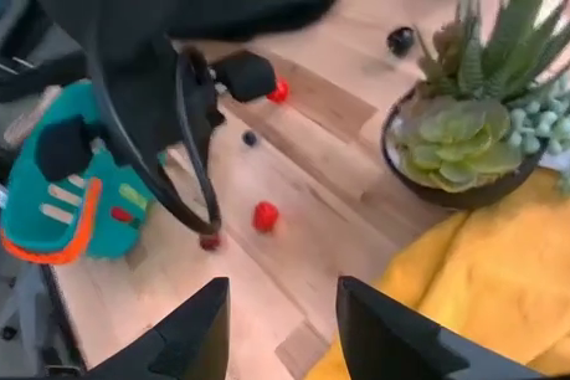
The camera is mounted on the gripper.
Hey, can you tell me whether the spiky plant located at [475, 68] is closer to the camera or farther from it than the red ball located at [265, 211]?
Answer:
Closer
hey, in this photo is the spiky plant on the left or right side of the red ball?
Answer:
Right
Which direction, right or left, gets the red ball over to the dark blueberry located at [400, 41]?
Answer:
Right
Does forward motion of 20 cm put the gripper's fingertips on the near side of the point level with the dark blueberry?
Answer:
Yep
